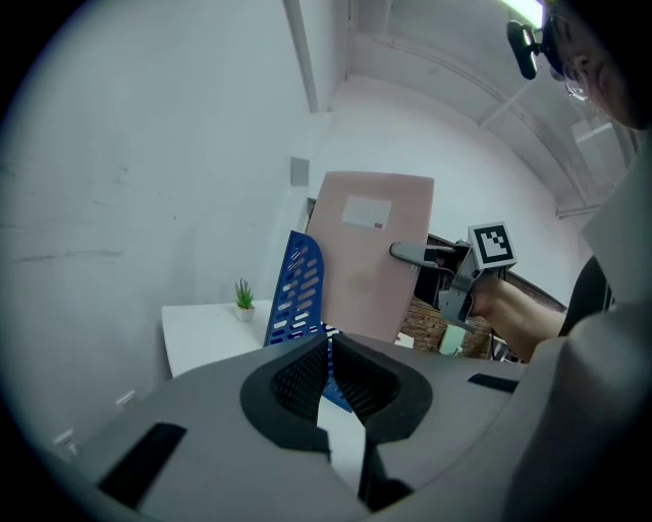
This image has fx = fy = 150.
Query: Camera distance of the file holder at (294, 297)? [centimeters] A rough figure will do.
Result: 31 centimeters
Query: Camera distance of the folder at (362, 259)? [centimeters] A rough figure will do.
Result: 27 centimeters
Query: Camera distance of the surface at (203, 349)? [centimeters] A rough figure will do.
Result: 26 centimeters
Query: Camera distance of the surface at (186, 303)? [centimeters] A rough figure will do.
Result: 48 centimeters
Query: Camera distance of the surface at (365, 219)? [centimeters] A rough figure will do.
Result: 28 centimeters
Query: Camera distance of the surface at (351, 159)? [centimeters] A rough figure will do.
Result: 115 centimeters
Query: what depth is the surface at (331, 255) at
[centimeters] A rough figure will do.
Result: 30 centimeters
